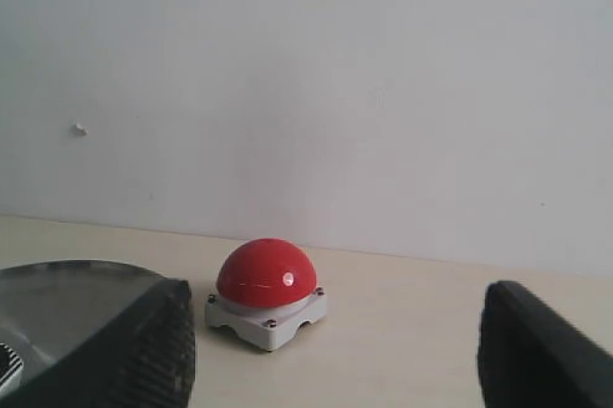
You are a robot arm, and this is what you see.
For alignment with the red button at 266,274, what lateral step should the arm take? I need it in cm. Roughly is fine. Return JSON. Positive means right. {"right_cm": -6}
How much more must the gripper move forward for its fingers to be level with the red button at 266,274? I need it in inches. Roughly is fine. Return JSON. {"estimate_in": 14}
